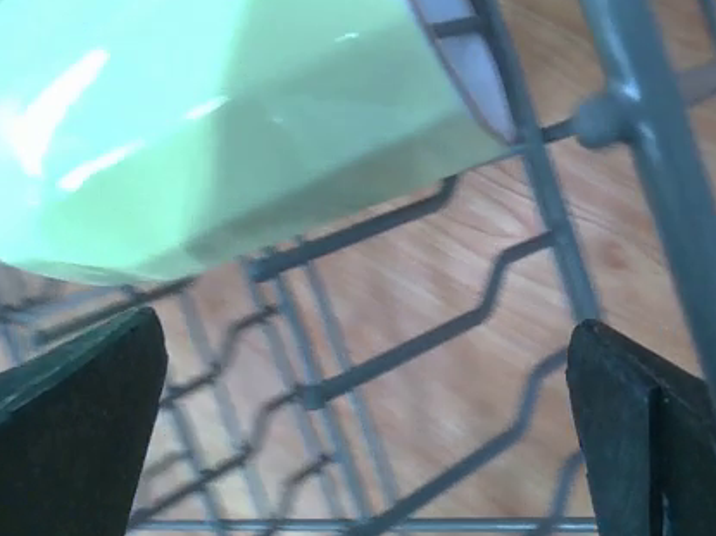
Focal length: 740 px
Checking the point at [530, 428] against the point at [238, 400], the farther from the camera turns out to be the point at [238, 400].
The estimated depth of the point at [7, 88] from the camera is 0.148 meters.
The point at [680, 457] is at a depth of 0.089 meters.
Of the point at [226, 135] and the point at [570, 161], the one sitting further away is the point at [570, 161].
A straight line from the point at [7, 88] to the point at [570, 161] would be 0.160 meters long.
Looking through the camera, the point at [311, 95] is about 0.126 meters away.
